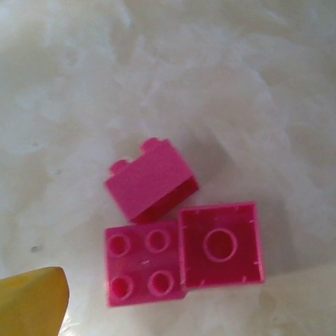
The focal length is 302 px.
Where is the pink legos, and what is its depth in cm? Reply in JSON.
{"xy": [153, 257], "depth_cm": 12.1}
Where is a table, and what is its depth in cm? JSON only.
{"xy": [268, 81], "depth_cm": 15.9}
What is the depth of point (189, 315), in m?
0.134
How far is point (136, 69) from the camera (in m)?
0.165
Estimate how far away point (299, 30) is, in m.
0.165
